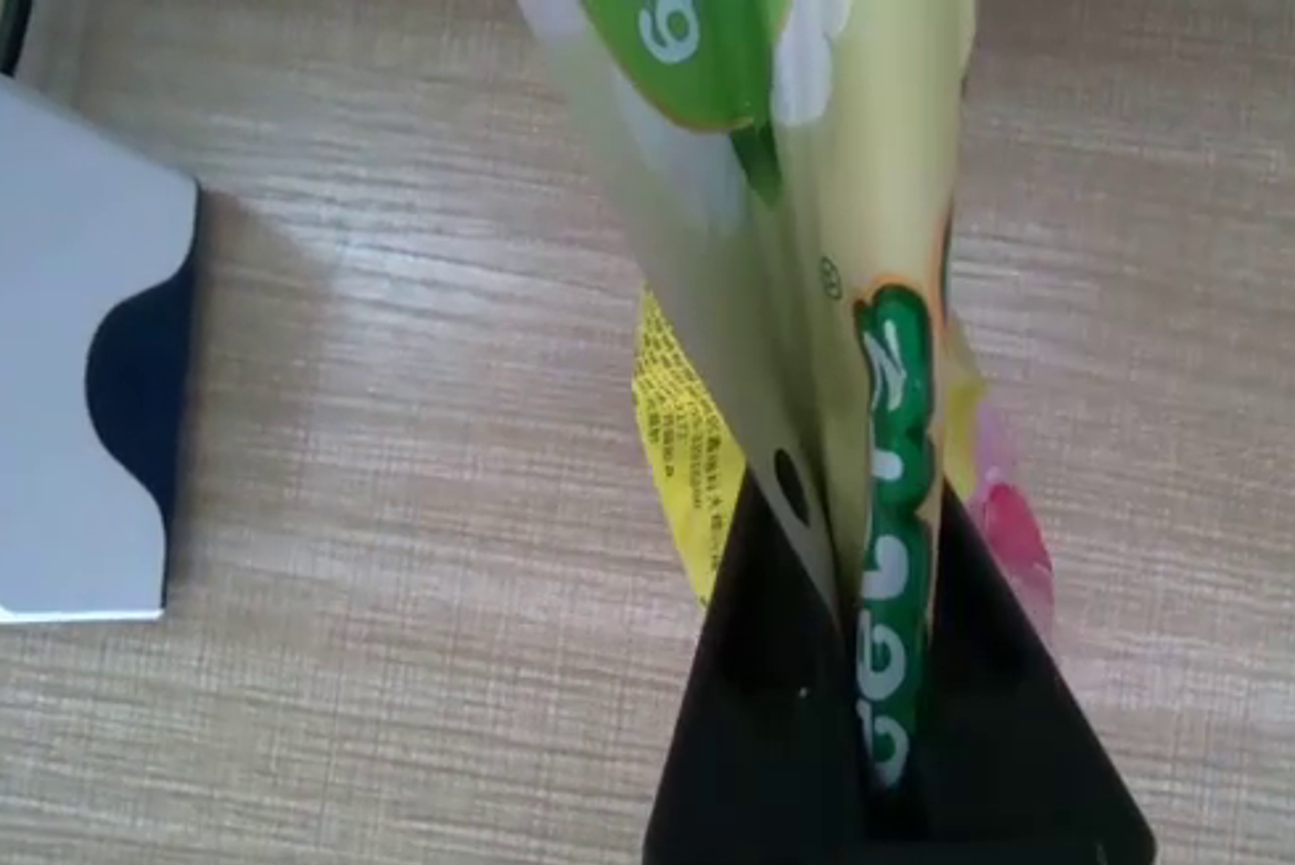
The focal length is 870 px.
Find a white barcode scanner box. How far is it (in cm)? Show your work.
Position in the image: (51, 215)
Endpoints: (56, 107), (56, 620)
Span in pixels = 620 - 107 = 513 px
Actual span: about 10.2 cm
Distance = focal length * actual span / span in pixels = 870 * 10.2 / 513 = 17.3 cm
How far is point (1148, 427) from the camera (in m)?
0.210
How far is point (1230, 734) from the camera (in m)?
0.209
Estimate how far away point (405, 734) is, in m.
0.210
